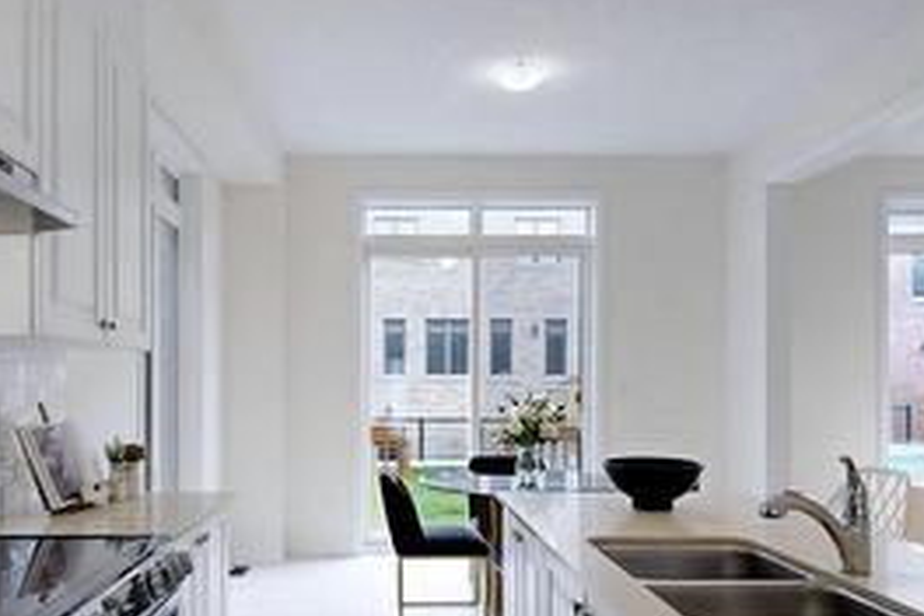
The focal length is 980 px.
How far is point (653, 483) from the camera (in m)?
2.986
